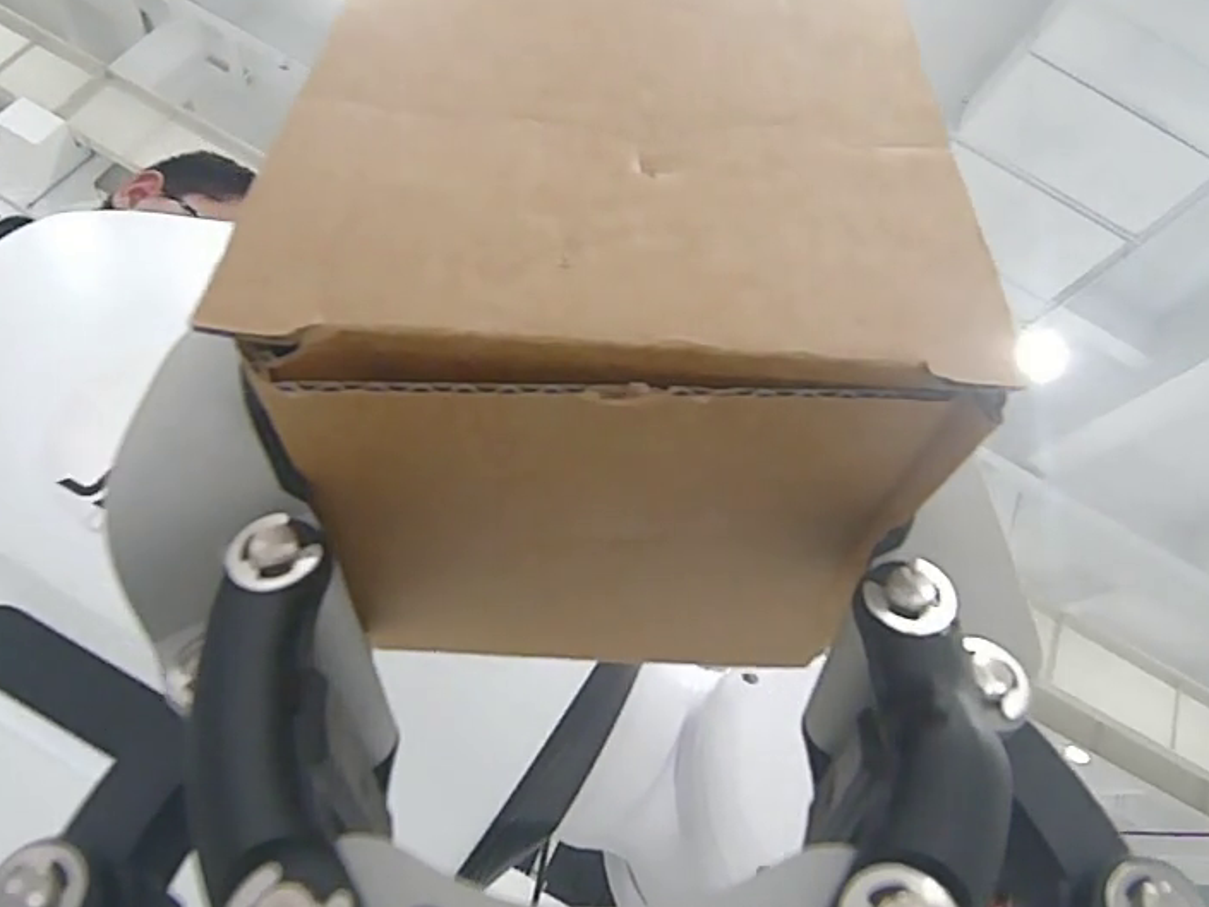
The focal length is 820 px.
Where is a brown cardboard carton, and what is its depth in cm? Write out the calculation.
Position in the image: (607, 287)
Edge pixels: (212, 284), (1013, 332)
Apparent size = sqrt((1013 - 212)**2 + (332 - 284)**2) = 802 px
True size ~ 8.1 cm
Depth = focal length * true size / apparent size = 820 * 8.1 / 802 = 8.3 cm
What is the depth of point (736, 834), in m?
0.280
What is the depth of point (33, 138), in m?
5.237
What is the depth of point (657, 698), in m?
0.309
